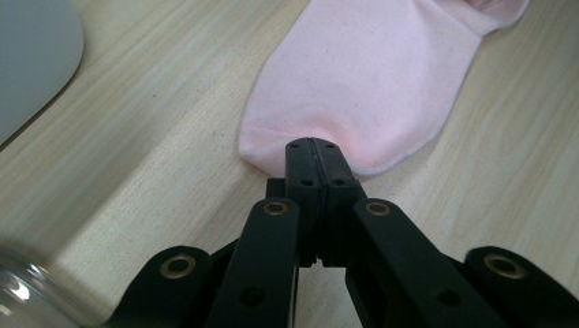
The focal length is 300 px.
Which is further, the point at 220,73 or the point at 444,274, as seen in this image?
the point at 220,73

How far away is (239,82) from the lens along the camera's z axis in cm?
12.9

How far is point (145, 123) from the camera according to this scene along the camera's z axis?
0.120 meters

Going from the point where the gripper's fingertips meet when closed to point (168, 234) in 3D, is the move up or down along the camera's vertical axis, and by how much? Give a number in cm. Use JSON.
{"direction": "down", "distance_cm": 2.4}

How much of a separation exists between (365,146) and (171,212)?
83 millimetres

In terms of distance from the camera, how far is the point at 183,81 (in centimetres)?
12.6

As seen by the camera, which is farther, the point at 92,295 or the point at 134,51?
the point at 134,51

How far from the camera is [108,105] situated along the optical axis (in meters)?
0.120

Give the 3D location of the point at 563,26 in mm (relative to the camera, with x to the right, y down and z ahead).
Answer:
(147, -74, 159)

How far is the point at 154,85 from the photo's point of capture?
124mm

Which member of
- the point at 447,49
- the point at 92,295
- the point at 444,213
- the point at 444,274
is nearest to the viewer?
the point at 444,274

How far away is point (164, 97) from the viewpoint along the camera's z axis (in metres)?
0.123

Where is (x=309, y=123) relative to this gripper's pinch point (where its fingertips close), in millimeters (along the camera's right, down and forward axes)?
(-2, -18, 7)

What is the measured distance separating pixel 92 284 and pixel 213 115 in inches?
2.99

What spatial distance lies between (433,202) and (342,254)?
0.065 m

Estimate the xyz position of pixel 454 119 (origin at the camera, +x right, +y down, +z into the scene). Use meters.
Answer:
(0.076, -0.021, 0.137)

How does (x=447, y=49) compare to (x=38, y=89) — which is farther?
(x=447, y=49)

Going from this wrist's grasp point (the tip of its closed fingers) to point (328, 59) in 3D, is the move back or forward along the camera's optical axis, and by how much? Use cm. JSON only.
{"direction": "forward", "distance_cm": 2.5}

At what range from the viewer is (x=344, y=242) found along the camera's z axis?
0.260ft

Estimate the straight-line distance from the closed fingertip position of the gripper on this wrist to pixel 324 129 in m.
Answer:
0.019

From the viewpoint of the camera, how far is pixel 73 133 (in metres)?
0.115

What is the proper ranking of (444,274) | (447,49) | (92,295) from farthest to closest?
(447,49) > (92,295) > (444,274)

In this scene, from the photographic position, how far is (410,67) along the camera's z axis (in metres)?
0.141

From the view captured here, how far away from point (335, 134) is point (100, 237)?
0.097 meters

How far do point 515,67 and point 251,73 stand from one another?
132mm

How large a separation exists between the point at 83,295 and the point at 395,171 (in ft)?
0.415

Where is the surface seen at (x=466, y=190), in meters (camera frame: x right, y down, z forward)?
(0.077, 0.011, 0.128)
